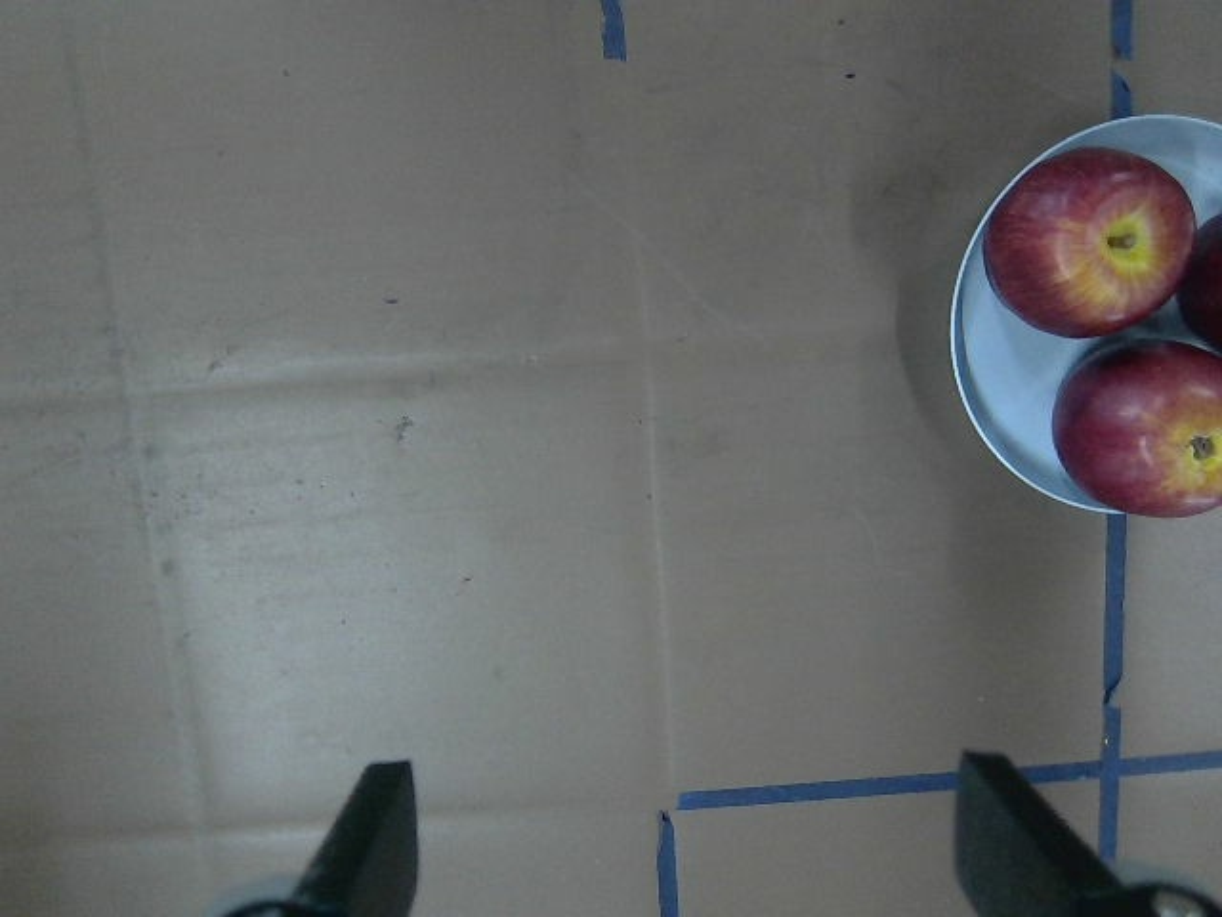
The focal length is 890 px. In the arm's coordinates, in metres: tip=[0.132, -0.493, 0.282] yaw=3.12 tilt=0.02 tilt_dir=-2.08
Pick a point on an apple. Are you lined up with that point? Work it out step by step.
Apple: pixel (1089, 237)
Where the gripper would land: (634, 521)
Gap right in the picture ≈ 0.183 m
Gap up in the picture ≈ 0.125 m
Picture right, in the arm's axes = (cos(yaw), sin(yaw)) = (cos(3.12), sin(3.12)) = (-1.000, 0.022)
Picture up, in the arm's axes = (-sin(yaw), cos(yaw)) = (-0.022, -1.000)
Move = gap right * picture right + gap up * picture up = 0.183 * (-1.000, 0.022) + 0.125 * (-0.022, -1.000) = (-0.186, -0.121) m
Goal = tip + move = (0.132, -0.493) + (-0.186, -0.121) = (-0.054, -0.614) m
Length of the move = sqrt((-0.186)^2 + (-0.121)^2) = 0.222 m
Lined up (within 0.02 m)? 0.222 >= 0.02, so no
